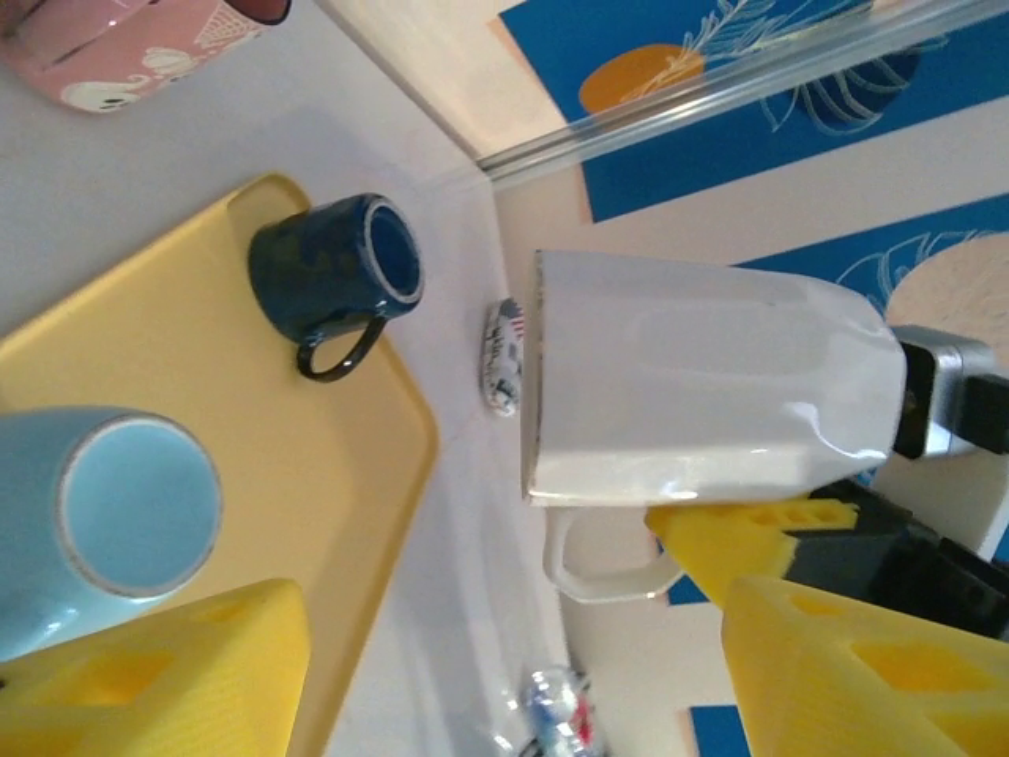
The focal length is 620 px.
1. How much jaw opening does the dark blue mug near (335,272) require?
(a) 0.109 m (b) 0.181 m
(a) 0.109 m
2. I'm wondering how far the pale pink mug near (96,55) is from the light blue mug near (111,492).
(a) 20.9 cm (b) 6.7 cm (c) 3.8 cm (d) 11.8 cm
(a) 20.9 cm
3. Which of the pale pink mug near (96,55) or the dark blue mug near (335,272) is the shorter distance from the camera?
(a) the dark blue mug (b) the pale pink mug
(b) the pale pink mug
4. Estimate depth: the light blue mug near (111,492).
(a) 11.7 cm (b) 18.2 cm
(b) 18.2 cm
